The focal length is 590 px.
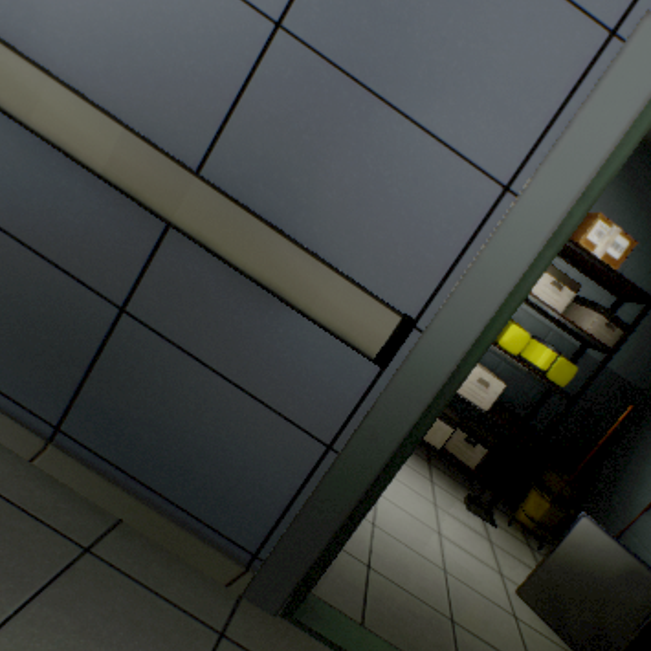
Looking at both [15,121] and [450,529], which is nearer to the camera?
[15,121]

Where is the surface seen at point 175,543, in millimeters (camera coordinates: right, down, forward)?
(-529, 781, 2016)

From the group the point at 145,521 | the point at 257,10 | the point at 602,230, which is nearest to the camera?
the point at 257,10

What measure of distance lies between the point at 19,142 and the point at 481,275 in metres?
1.49

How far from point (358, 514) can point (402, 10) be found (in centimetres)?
154

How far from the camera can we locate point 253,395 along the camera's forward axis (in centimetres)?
196

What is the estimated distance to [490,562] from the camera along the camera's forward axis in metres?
3.75

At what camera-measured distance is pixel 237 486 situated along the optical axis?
1.99 metres

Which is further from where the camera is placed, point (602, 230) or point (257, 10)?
point (602, 230)

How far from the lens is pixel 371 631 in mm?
2231

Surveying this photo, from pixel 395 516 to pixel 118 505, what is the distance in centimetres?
197

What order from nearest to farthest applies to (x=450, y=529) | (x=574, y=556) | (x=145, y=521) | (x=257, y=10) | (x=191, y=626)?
(x=191, y=626) < (x=257, y=10) < (x=145, y=521) < (x=574, y=556) < (x=450, y=529)

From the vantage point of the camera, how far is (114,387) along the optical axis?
6.61 ft

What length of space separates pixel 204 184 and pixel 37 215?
58 centimetres

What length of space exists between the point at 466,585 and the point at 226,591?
1763 mm

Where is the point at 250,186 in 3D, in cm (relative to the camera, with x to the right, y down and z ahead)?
(-22, -41, 190)

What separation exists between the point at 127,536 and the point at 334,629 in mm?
829

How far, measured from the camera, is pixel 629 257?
529 cm

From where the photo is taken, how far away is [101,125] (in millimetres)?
1885

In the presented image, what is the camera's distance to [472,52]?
5.88 feet

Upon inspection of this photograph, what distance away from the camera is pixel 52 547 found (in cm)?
173

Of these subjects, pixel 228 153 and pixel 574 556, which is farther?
pixel 574 556

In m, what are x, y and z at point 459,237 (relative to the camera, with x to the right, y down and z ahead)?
(0.41, -0.25, 1.83)
